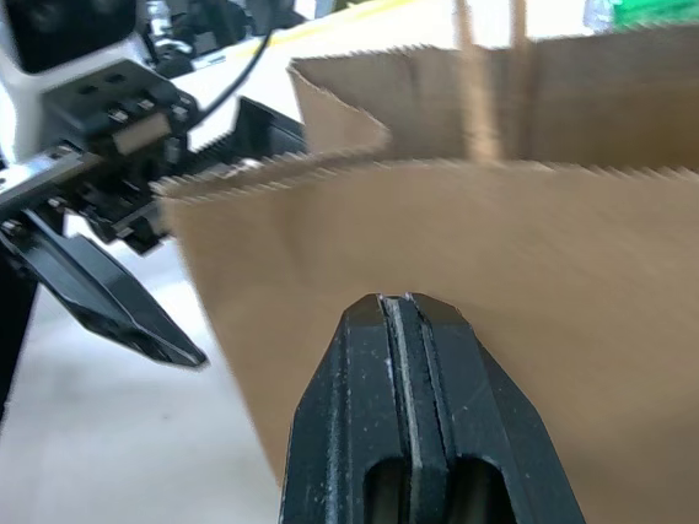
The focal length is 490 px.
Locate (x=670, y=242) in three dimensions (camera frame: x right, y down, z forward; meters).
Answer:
(0.045, -0.003, 0.068)

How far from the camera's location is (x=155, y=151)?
17.0 centimetres

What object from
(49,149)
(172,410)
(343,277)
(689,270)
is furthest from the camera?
(172,410)

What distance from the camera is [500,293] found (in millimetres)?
85

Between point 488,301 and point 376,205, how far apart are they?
0.03 m

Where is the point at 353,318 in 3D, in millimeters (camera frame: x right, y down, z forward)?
(1, 9, 81)

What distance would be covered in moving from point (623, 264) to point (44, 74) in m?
0.16

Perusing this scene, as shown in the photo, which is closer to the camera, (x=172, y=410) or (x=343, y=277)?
(x=343, y=277)

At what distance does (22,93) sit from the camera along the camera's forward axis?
144 millimetres

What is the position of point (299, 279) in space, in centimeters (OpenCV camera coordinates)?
(-1.0, 0.4, 9.9)

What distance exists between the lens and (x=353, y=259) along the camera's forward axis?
9.3 centimetres

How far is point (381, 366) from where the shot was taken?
0.221 ft

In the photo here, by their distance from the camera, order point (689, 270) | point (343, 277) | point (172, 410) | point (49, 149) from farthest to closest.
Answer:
point (172, 410) → point (49, 149) → point (343, 277) → point (689, 270)

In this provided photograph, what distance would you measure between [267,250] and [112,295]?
58 millimetres

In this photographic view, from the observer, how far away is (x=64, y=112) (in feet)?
0.48

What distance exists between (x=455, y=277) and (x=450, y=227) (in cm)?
1.0

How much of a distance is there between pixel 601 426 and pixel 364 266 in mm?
52

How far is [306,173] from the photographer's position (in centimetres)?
8.8

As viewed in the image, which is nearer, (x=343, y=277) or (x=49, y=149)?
(x=343, y=277)

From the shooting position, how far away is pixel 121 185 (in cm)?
16.7

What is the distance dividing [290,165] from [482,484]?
0.203ft

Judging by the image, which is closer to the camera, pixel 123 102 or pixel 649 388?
pixel 649 388

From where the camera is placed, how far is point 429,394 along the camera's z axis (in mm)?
65
